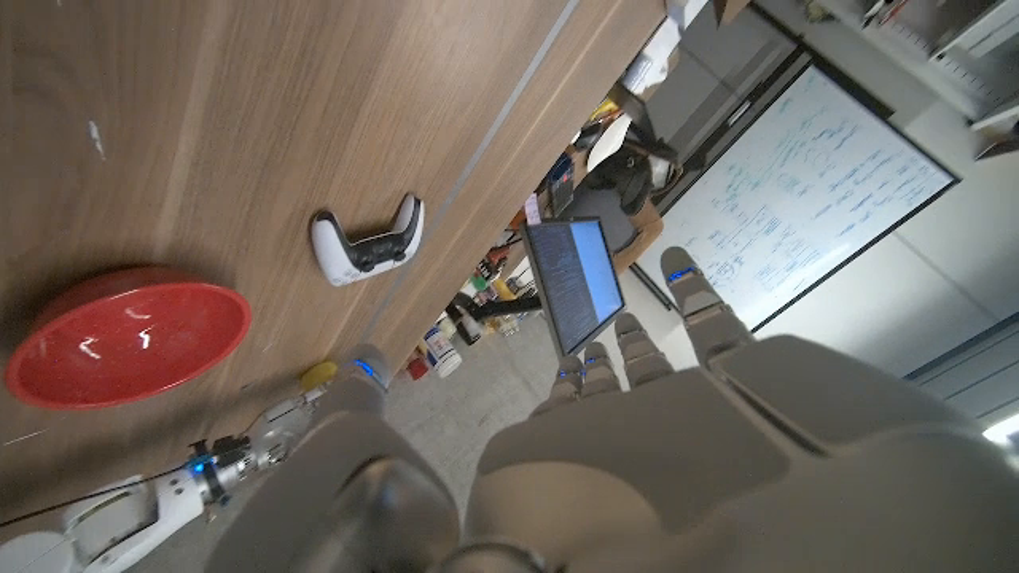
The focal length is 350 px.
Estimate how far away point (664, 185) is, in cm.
172.1
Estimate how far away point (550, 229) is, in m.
1.05
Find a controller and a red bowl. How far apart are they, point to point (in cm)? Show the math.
Controller: at (368, 245), depth: about 47.0 cm
Red bowl: at (126, 338), depth: about 36.2 cm
Gap in the image plane: about 22.9 cm
Depth gap = 47.0 - 36.2 = 10.8 cm
Distance = sqrt(gap in the image plane^2 + depth gap^2) = sqrt(22.9^2 + 10.8^2) = 25.3 cm
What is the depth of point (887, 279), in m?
1.83
